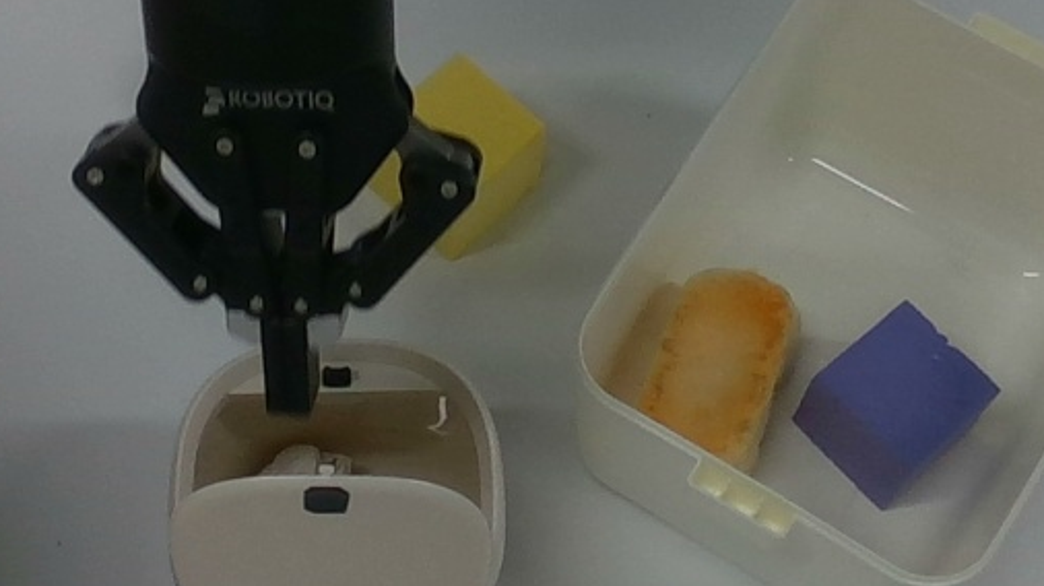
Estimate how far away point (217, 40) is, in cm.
51.4
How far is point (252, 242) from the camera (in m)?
0.567
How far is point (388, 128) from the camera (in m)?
0.550
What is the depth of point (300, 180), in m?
0.553
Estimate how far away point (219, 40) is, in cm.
51.4
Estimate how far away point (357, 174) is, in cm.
55.9
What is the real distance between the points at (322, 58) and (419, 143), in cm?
5.1
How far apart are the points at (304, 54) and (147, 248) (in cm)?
9.8
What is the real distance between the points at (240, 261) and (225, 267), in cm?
1.2
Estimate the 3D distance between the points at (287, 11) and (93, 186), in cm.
9.9
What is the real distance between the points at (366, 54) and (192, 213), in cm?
9.7
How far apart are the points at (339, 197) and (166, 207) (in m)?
0.059
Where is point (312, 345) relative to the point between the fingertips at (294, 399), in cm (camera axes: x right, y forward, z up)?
0.8, -1.9, 1.9
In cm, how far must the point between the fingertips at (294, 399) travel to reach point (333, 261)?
5.4
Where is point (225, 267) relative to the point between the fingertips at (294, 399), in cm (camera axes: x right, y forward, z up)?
-1.9, -2.9, 4.4
